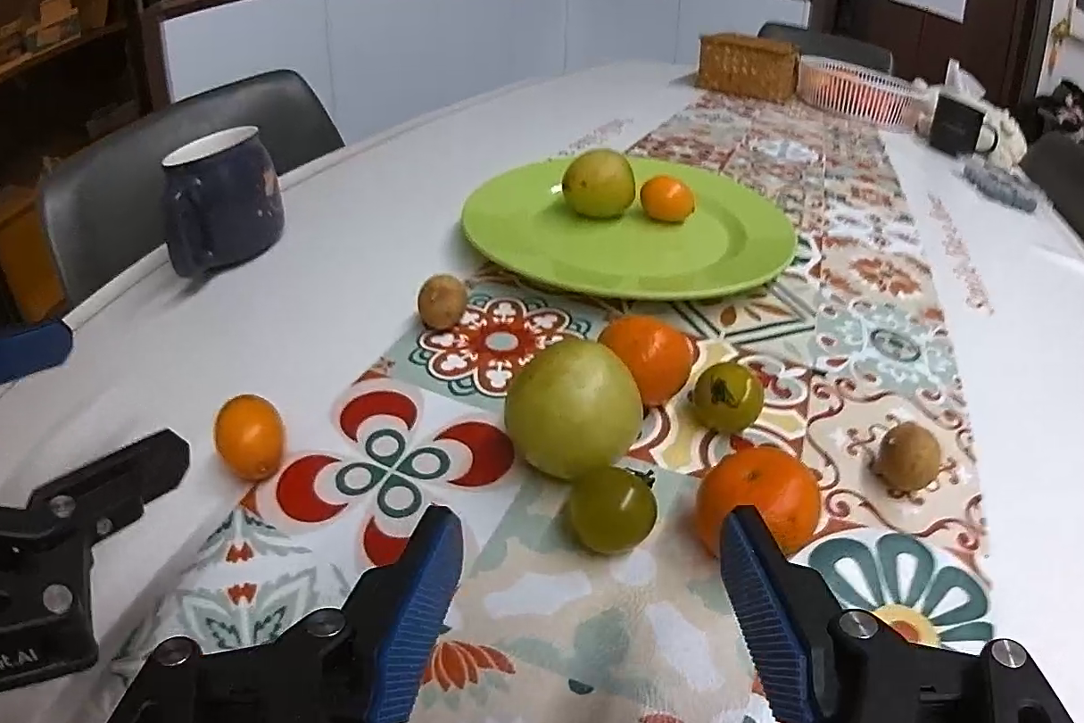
Which half of the photo, left or right, would you crop off to get rid of the dark blue mug? Answer: left
With the gripper at the image centre, which of its sides is more likely to bump the dark blue mug, right or left? Answer: left
Turn the image a quarter turn counterclockwise. Which of the green tomato at column 611, row 509 or the green-yellow fruit at column 599, row 185 would then be further left? Answer: the green-yellow fruit
With y measured upward from the image's bottom edge, which of the dark blue mug or the green tomato at column 611, row 509 comes first when sorting by y ascending? Answer: the green tomato
If the camera's far clipping plane were pulled steadily inward, which of the dark blue mug or the green tomato at column 611, row 509 would get clipped first? Answer: the dark blue mug
